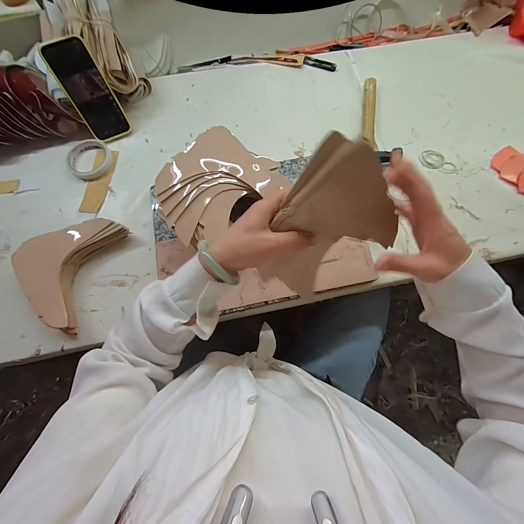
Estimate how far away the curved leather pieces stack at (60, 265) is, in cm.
42.1
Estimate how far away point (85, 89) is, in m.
0.46
